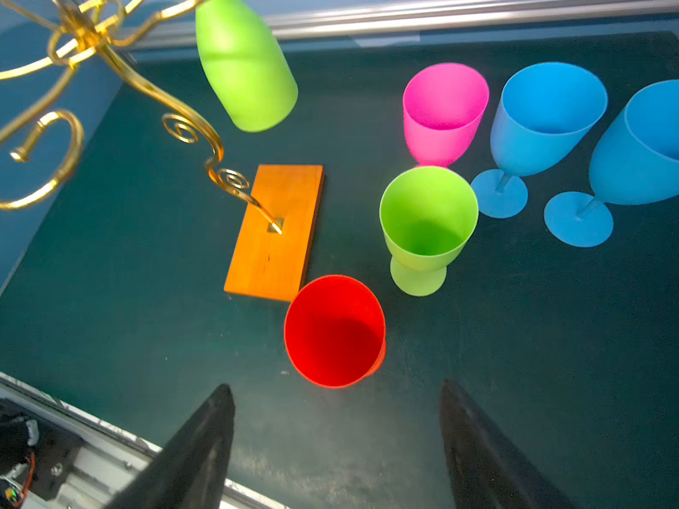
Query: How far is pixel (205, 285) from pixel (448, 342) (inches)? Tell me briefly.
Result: About 14.6 inches apart.
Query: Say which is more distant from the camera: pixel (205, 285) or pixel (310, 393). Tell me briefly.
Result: pixel (205, 285)
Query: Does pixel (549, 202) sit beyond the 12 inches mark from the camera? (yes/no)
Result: yes
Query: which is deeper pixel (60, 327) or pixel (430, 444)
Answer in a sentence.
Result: The more distant is pixel (60, 327).
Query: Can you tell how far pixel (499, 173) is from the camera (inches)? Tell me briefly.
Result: Looks like 16.5 inches.
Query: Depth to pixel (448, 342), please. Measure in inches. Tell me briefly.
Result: Depth: 14.5 inches.
